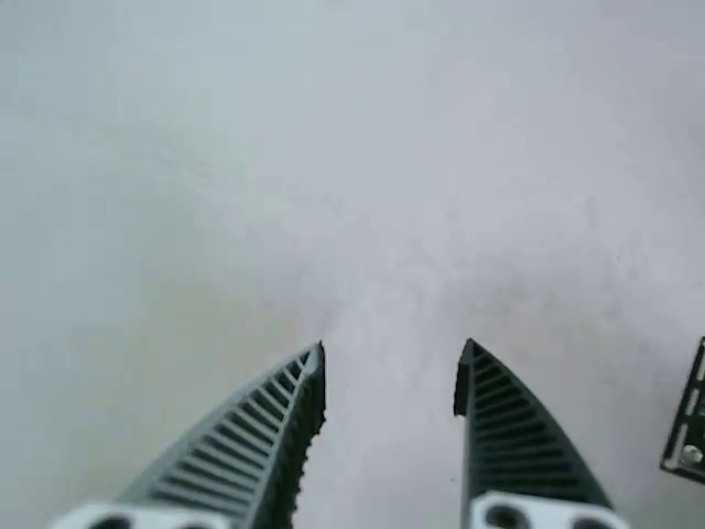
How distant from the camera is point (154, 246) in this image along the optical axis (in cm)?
22.4

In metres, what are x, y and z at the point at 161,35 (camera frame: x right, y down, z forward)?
(-0.092, -0.114, 0.258)

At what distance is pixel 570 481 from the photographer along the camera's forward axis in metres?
0.08

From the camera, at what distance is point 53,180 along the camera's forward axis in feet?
0.78

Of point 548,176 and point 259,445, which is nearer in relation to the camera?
point 259,445

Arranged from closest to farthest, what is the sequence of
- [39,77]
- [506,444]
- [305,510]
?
[506,444] → [305,510] → [39,77]

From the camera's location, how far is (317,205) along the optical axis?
0.740 ft

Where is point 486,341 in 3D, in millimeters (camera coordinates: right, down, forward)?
(59, 34, 204)

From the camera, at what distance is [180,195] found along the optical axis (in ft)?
0.76

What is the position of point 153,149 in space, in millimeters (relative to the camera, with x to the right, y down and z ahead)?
(-89, -52, 238)

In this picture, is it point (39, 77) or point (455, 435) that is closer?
point (455, 435)

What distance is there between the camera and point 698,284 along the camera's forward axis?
20.6cm

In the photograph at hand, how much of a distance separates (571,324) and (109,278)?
19.7 centimetres

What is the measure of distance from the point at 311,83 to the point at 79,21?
13.0 cm

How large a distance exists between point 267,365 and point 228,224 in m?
0.07

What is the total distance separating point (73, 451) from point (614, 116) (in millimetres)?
274

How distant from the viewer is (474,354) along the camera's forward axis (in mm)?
119

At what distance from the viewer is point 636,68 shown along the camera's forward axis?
0.24 m

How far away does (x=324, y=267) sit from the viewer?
0.22 meters

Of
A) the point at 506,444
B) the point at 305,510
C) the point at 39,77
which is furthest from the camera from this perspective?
the point at 39,77

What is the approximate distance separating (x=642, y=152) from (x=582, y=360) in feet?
0.33

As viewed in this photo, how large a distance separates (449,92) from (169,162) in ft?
0.45

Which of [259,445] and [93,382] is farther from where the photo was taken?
[93,382]
